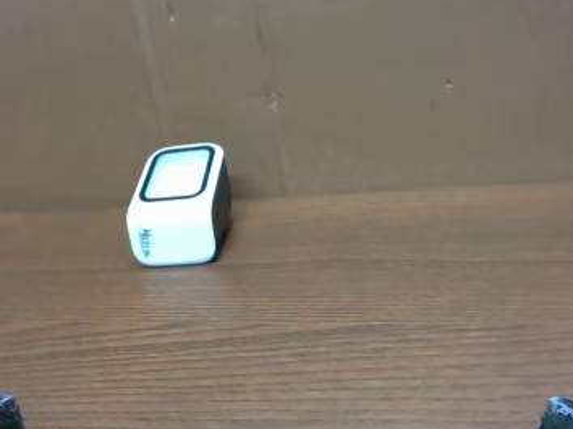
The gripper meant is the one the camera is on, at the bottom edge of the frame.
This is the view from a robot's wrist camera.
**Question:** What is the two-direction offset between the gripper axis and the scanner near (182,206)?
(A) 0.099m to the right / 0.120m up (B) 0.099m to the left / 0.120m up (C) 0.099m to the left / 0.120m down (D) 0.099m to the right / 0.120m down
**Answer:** (C) 0.099m to the left / 0.120m down

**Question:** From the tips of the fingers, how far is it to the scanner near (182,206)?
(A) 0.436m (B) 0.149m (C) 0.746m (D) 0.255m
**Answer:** (A) 0.436m

